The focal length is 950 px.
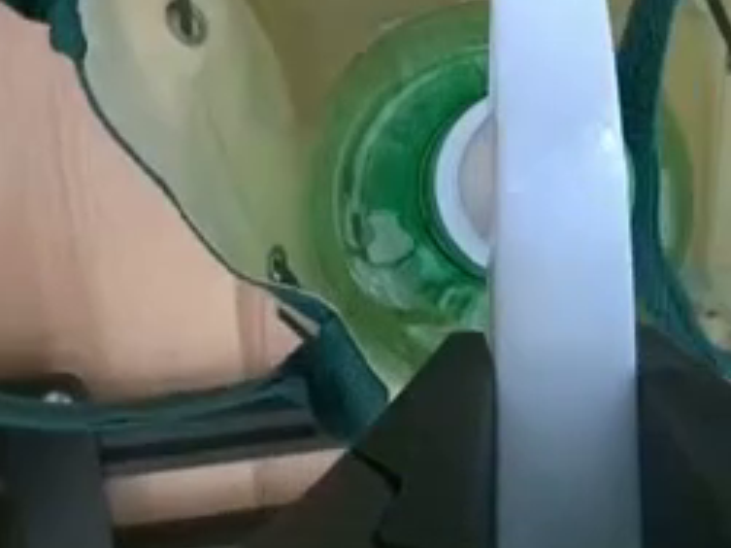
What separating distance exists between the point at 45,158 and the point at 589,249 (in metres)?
0.26

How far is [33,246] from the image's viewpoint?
1.088 ft

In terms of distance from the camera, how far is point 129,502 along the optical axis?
1.195 ft

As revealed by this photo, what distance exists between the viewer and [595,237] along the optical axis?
9.3 centimetres

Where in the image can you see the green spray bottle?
[435, 190]

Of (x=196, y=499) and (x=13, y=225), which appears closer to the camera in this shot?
(x=13, y=225)

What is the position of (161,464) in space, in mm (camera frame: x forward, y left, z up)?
(351, 72, -68)

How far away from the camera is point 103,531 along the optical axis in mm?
349

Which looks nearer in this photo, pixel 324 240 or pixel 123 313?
pixel 324 240

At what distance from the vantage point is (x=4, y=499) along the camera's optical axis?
1.093ft

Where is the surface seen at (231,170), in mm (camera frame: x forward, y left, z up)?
(184, 25, 20)

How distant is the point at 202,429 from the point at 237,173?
186 mm

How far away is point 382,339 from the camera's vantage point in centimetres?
18.0

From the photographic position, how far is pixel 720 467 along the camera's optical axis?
70 mm

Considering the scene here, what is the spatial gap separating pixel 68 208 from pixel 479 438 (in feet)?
0.91

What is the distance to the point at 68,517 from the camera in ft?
1.13

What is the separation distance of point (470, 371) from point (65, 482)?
27.9cm

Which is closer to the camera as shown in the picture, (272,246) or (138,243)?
(272,246)
